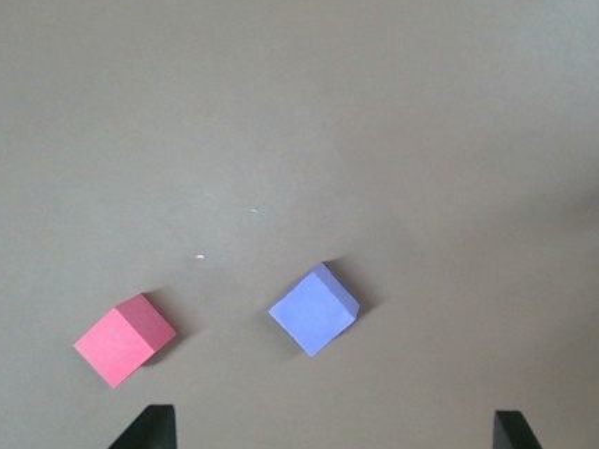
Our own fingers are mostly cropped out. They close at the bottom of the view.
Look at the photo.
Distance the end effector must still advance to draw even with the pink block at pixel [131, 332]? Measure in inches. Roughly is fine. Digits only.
14

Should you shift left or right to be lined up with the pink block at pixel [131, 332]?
left

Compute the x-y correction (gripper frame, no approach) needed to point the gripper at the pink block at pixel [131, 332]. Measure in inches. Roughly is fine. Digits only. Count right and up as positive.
-9, -3

